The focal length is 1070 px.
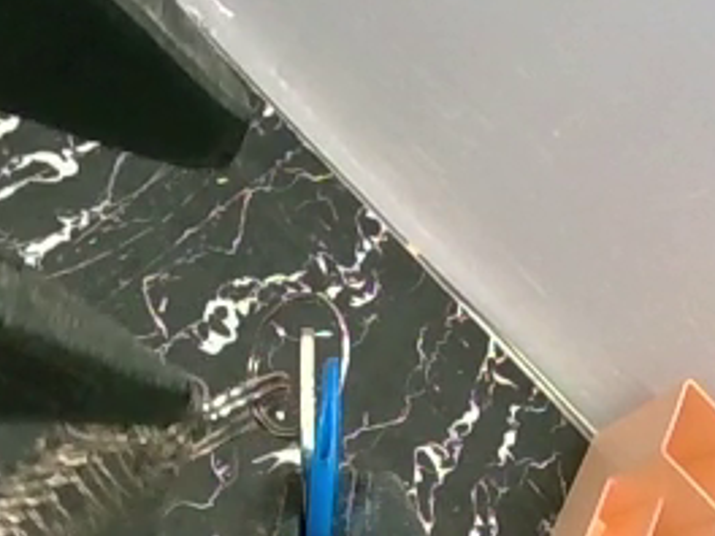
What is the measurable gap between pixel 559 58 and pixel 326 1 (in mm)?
163

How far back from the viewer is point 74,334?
0.11 meters

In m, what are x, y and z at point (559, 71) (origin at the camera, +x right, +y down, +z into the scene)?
(0.128, -0.124, 0.687)

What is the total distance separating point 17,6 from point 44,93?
0.01 m

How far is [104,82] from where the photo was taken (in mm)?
137

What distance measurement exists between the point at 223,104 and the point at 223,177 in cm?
55.2

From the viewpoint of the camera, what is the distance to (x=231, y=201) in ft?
2.23

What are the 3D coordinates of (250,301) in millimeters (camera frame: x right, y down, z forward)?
(-64, 21, 643)

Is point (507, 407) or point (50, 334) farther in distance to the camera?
point (507, 407)

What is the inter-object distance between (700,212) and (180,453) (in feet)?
1.19

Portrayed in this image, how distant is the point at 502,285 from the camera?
0.77m

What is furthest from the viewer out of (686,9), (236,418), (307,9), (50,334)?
(307,9)

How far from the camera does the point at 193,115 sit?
0.14 metres

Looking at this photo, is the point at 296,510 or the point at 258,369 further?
the point at 258,369

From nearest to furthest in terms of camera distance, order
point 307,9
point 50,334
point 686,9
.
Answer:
1. point 50,334
2. point 686,9
3. point 307,9

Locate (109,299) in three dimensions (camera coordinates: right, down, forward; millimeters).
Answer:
(-134, 17, 583)

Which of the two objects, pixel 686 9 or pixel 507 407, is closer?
pixel 686 9

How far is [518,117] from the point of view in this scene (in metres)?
0.71

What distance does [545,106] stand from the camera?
27.58 inches

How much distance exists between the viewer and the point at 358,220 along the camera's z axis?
744 millimetres

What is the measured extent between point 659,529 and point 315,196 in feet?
1.03

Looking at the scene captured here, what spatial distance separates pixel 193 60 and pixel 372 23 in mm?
608

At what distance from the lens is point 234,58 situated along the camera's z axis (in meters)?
0.76
